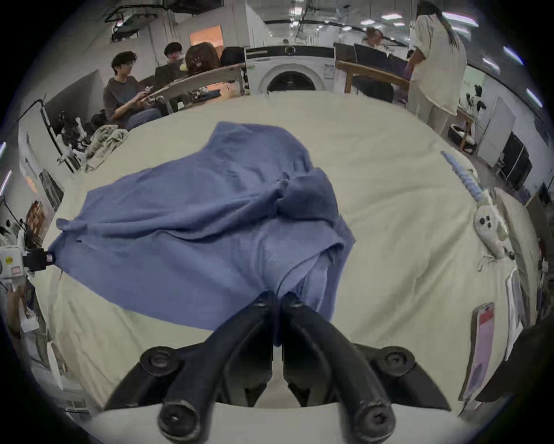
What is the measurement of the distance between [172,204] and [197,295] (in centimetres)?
14.6

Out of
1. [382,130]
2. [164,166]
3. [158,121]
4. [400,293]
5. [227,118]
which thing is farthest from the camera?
[158,121]

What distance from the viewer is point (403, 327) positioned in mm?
114

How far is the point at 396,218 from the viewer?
0.187 meters

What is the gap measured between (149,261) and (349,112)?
0.599m

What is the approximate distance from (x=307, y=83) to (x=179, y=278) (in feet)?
4.195

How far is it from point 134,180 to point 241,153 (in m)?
0.256

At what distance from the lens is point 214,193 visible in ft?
0.722

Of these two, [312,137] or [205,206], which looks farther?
[312,137]

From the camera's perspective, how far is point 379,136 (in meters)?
0.312

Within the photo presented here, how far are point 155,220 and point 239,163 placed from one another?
0.508ft

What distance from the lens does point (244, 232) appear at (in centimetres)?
18.1

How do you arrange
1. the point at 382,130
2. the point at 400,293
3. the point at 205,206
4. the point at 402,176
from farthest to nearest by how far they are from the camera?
1. the point at 382,130
2. the point at 402,176
3. the point at 205,206
4. the point at 400,293

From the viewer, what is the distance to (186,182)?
0.787 ft

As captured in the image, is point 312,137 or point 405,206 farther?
point 312,137

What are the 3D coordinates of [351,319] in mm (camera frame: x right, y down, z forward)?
(72, 94, 130)

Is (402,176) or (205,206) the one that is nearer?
(205,206)

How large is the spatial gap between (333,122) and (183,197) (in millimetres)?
379

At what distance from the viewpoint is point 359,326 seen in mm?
125

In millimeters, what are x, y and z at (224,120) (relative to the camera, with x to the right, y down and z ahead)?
(-154, -300, 410)

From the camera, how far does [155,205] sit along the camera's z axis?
21.6 cm

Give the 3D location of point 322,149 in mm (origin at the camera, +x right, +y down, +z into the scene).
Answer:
(85, -134, 277)

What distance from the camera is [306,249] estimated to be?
0.162 m
